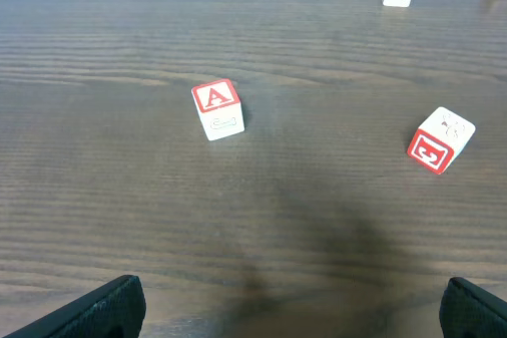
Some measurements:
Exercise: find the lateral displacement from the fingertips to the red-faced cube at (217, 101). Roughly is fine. About 5 cm left, I think.
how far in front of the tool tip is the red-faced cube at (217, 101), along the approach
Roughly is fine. Estimated 16 cm.
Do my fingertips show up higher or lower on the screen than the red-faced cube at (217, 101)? The fingertips are lower in the photo.
